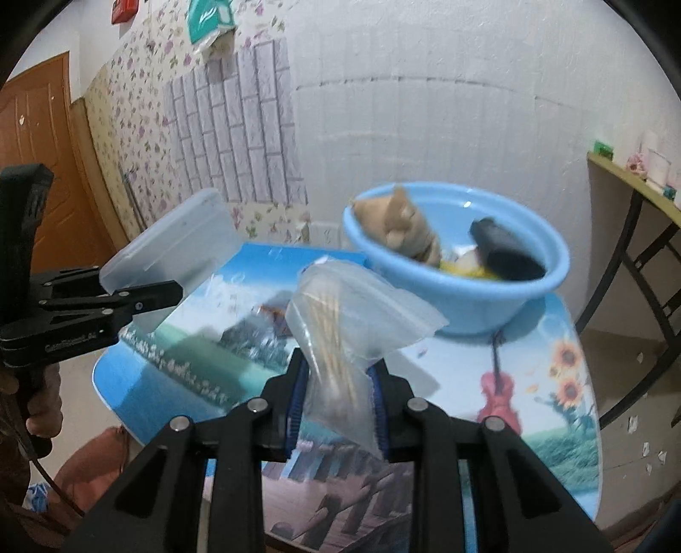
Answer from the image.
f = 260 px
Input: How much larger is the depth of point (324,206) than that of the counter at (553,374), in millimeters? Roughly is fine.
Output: 653mm
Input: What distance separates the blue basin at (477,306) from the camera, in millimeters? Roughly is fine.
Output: 184mm
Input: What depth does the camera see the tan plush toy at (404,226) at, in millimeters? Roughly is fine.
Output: 180mm
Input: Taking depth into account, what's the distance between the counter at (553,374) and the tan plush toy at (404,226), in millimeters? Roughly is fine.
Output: 211mm
